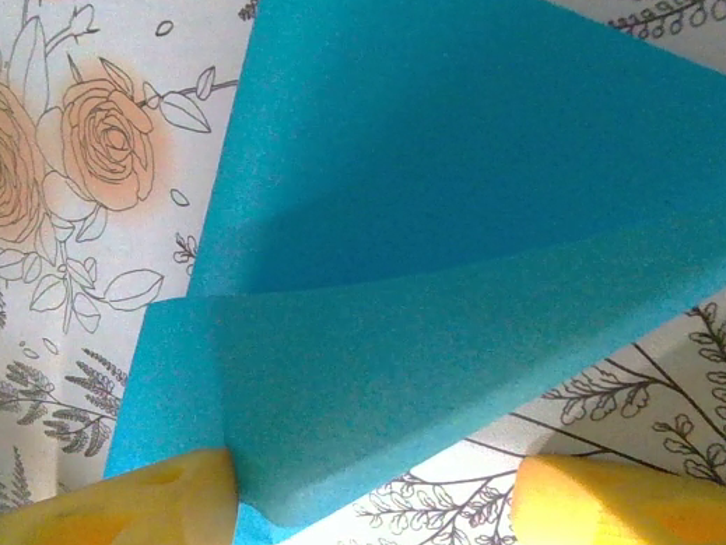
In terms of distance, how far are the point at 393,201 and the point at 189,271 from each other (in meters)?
0.051

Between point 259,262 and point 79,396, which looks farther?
point 79,396

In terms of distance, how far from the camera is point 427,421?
3.27 inches

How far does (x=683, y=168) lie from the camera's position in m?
0.060

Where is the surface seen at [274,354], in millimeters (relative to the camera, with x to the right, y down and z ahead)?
(-15, 14, 93)

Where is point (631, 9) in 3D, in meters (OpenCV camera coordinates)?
(0.032, -0.031, 0.063)

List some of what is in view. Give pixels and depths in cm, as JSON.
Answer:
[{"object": "paper", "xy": [465, 208], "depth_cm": 7.4}]

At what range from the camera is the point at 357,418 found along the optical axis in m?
0.087

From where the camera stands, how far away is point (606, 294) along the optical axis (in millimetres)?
67

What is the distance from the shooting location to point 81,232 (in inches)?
4.79

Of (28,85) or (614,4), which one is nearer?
(614,4)

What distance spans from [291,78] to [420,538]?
8.5 centimetres

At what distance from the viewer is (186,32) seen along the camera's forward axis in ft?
0.305

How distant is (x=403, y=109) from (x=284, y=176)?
0.075 ft

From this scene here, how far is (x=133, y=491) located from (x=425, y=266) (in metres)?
0.051

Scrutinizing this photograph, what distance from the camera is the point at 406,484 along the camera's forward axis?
0.101 m

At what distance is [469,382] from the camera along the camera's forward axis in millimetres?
78
